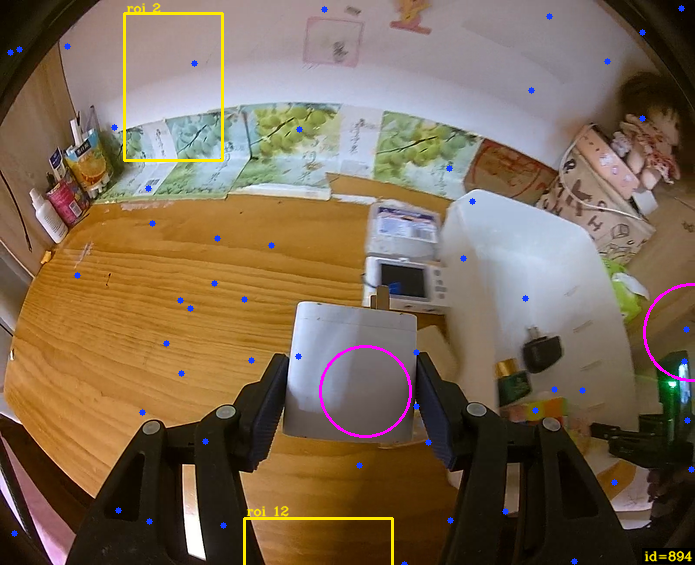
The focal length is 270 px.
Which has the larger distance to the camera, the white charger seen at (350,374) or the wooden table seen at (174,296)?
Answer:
the wooden table
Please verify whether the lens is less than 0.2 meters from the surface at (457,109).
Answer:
no
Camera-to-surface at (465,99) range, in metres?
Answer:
0.273 meters
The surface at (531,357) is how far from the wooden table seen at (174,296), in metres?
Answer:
0.410 meters
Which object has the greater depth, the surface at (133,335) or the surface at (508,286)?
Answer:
the surface at (508,286)
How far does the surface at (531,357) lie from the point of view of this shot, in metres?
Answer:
0.244 meters
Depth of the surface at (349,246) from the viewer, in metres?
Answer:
0.310 meters
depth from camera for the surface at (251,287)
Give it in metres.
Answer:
0.272 meters
